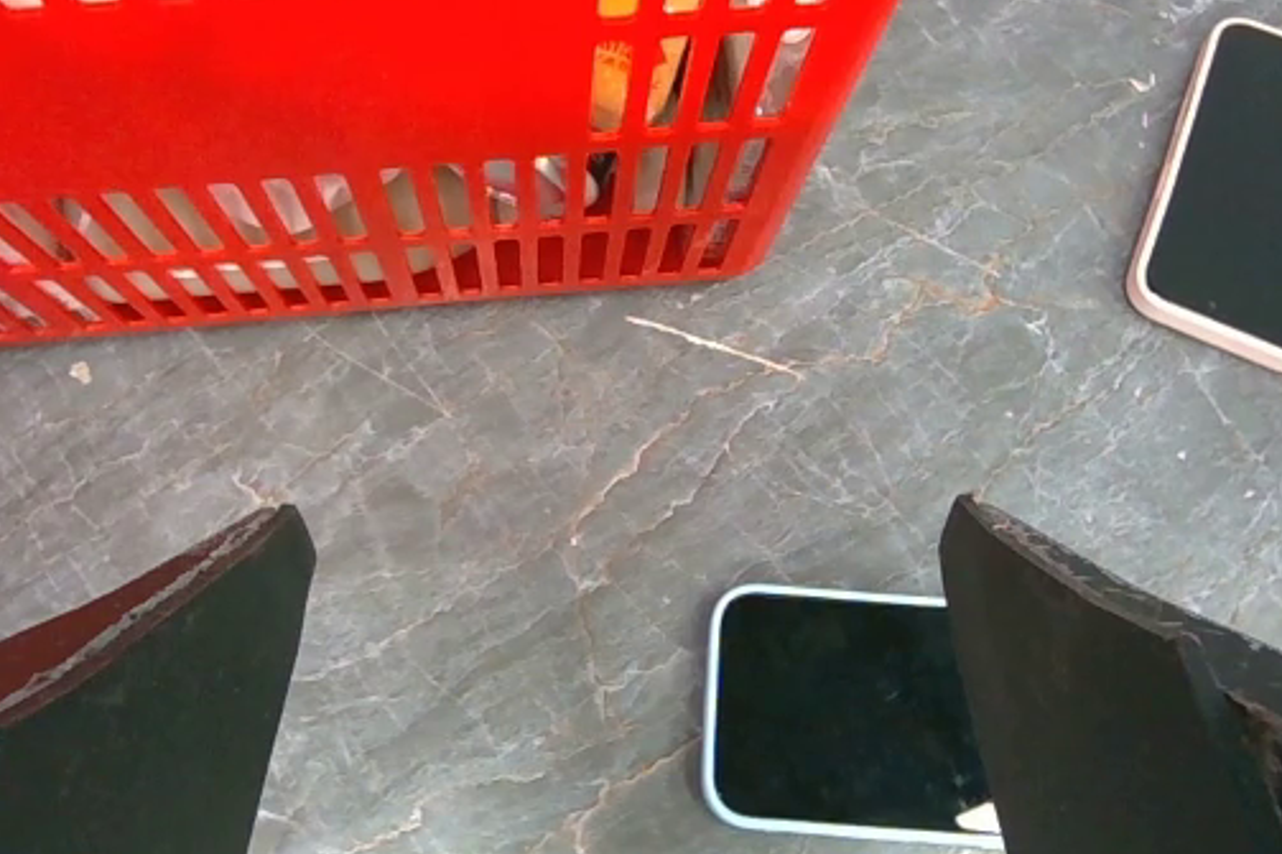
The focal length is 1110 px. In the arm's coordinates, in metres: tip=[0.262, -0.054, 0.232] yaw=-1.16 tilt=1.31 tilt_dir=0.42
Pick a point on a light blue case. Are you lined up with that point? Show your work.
Light blue case: at (832, 709)
Going straight down, the gripper lands at: (638, 739)
Gap right in the picture ≈ 0.061 m
Gap up in the picture ≈ 0.008 m
Picture right, in the arm's axes = (cos(yaw), sin(yaw)) = (cos(-1.16), sin(-1.16)) = (0.399, -0.917)
Picture up, in the arm's axes = (-sin(yaw), cos(yaw)) = (0.917, 0.399)
Move = gap right × picture right + gap up × picture up = 0.061 × (0.399, -0.917) + 0.008 × (0.917, 0.399) = (0.032, -0.053) m
Goal = tip + move = (0.262, -0.054) + (0.032, -0.053) = (0.294, -0.107) m
Length of the move = √(0.032² + (-0.053)²) = 0.062 m
Lined up (within 0.02 m)? 0.062 ≥ 0.02, so no
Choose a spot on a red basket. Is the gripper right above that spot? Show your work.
Red basket: at (179, 159)
Going straight down, the gripper lands at: (638, 739)
Gap right in the picture ≈ -0.122 m
Gap up in the picture ≈ 0.132 m
Picture right, in the arm's axes = (cos(yaw), sin(yaw)) = (cos(-1.16), sin(-1.16)) = (0.399, -0.917)
Picture up, in the arm's axes = (-sin(yaw), cos(yaw)) = (0.917, 0.399)
Move = gap right × picture right + gap up × picture up = -0.122 × (0.399, -0.917) + 0.132 × (0.917, 0.399) = (0.072, 0.165) m
Goal = tip + move = (0.262, -0.054) + (0.072, 0.165) = (0.334, 0.111) m
Length of the move = √(0.072² + 0.165²) = 0.180 m
Lined up (within 0.02 m)? 0.180 ≥ 0.02, so no
